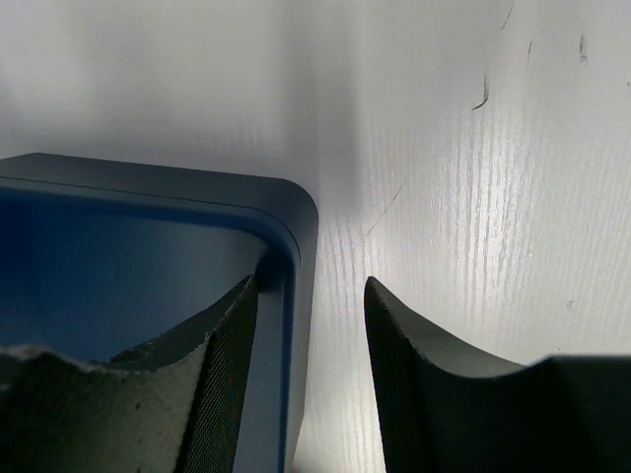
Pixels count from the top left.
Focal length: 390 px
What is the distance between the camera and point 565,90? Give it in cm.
16.6 cm.

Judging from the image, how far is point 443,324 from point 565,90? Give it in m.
0.131 m.

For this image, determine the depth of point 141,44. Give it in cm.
18.5 cm.

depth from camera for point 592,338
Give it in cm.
20.9 cm.

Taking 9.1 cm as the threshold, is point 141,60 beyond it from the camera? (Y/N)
Y.

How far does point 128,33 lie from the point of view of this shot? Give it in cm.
18.4 cm.

